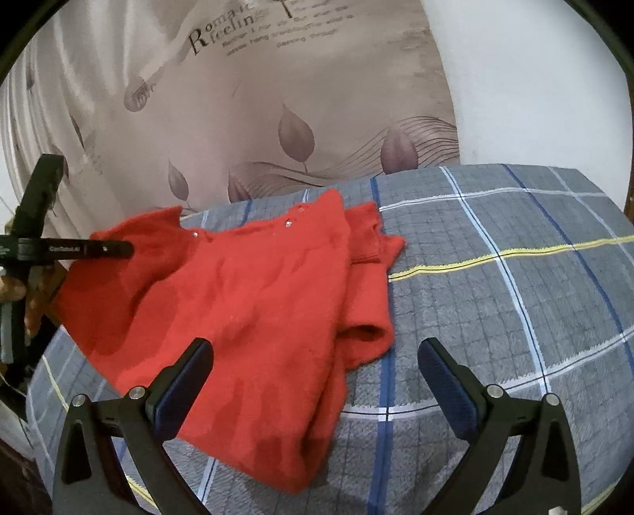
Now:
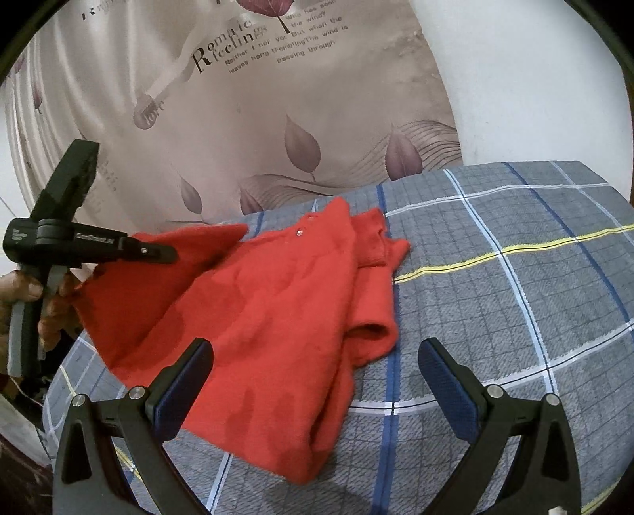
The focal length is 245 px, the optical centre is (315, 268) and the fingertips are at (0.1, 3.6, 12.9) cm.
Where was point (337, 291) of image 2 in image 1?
[331, 289]
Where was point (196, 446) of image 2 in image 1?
[180, 448]
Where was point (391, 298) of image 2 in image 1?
[386, 297]
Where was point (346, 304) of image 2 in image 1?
[340, 302]
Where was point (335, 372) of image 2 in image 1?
[328, 374]
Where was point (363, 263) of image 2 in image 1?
[357, 259]
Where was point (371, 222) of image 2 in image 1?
[366, 216]
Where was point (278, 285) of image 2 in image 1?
[265, 279]
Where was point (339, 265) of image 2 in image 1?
[333, 260]
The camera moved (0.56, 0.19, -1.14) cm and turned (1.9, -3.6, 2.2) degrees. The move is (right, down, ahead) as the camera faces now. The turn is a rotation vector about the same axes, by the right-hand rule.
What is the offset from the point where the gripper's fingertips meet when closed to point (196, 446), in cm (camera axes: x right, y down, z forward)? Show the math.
In image 1: (180, 448)
Lens distortion: too large to triangulate
Depth by eye ≈ 13.7 cm
Right of the camera ≈ -9.4 cm
Down from the camera ≈ 14.0 cm
Offset = (right, down, depth) - fingertips = (-9.4, 14.0, 13.7) - (0.1, 3.6, 12.9) = (-9.5, 10.4, 0.8) cm
Between the fingers? no
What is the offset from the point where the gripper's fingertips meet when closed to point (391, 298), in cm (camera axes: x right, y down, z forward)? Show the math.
In image 1: (386, 297)
Lens distortion: small
Corrected for the turn = (386, 297) rotated by (-1.9, 3.6, -2.2) degrees = (405, 303)
Disparity in x = 405 - 391 = 14 px
Pixels from centre = 405 - 315 = 90 px
Depth = (focal length × move right - pixels from centre × move ahead) / disparity = (245 × 0.56 - 90 × (-1.14)) / 14 = (137.2 - (-102.6)) / 14 = 239.8 / 14 = 17.1 cm
Right of the camera ≈ 5.5 cm
Down from the camera ≈ 2.2 cm
Offset = (right, down, depth) - fingertips = (5.5, 2.2, 17.1) - (0.1, 3.6, 12.9) = (5.4, -1.4, 4.2) cm
Between the fingers? no
